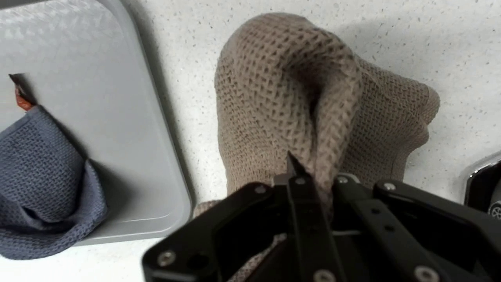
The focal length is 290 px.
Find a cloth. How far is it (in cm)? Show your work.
Pixel: (53, 204)
Endpoints: (53, 120), (53, 254)
Size in the image = 254 - 120 = 134 px
True size: about 14.6 cm
Distance = focal length * true size / size in the image = 290 * 14.6 / 134 = 31.6 cm
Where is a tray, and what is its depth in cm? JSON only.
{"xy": [70, 42], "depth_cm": 28.2}
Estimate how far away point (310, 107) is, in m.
0.139
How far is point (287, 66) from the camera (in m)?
0.128
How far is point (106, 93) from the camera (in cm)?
30.4
